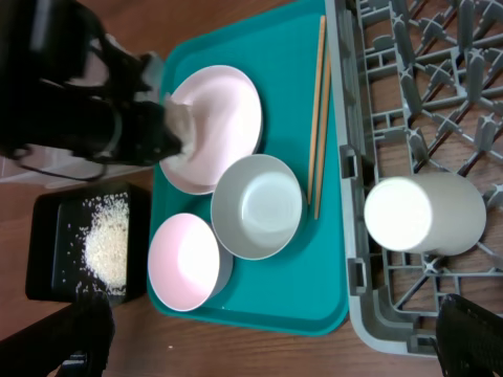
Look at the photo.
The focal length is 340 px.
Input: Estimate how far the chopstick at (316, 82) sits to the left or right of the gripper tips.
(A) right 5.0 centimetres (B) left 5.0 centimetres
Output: A
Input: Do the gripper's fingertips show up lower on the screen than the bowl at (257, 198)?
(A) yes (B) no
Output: A
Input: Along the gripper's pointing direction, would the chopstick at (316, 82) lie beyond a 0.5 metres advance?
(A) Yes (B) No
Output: B
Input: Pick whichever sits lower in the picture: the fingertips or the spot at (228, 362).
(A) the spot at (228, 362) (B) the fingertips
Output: A
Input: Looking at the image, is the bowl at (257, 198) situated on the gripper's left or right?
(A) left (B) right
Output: A
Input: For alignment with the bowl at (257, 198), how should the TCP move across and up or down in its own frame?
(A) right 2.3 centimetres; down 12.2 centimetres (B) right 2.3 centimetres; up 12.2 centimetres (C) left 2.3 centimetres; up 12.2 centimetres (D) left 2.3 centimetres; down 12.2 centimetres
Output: D
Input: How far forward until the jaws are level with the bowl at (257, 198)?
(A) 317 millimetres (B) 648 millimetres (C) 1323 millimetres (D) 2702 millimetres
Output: A
